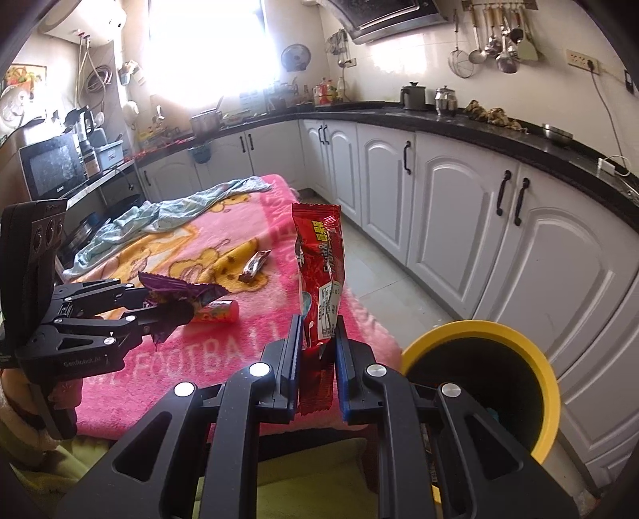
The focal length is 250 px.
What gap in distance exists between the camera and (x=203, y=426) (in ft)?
0.20

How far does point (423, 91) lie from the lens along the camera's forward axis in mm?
1044

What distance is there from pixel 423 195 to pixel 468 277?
326 mm

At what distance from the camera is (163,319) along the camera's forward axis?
0.14m

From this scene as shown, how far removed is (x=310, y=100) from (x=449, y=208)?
1.93 meters

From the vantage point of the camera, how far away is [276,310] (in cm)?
32.9

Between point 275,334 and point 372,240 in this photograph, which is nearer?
point 275,334

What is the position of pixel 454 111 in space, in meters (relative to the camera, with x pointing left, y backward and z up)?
(-0.610, -0.813, 0.671)

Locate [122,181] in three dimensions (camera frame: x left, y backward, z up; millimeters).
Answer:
(1458, -1330, 611)

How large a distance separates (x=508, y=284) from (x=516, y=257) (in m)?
0.09

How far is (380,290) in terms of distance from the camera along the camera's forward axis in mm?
1112

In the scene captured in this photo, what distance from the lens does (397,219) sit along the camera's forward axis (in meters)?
1.01

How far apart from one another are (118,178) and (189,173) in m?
0.59

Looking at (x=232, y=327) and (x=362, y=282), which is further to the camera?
(x=362, y=282)

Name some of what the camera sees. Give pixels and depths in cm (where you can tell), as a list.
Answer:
- small brown wrapper [255, 265]: 40.2 cm
- pink bear-print blanket [247, 359]
- crumpled pale blue cloth [167, 213]: 62.3 cm
- red tube-shaped packet [217, 311]: 30.3 cm

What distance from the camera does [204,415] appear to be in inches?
2.51

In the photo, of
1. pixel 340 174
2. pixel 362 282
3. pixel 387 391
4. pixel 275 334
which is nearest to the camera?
pixel 387 391

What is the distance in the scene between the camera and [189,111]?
5.440 feet
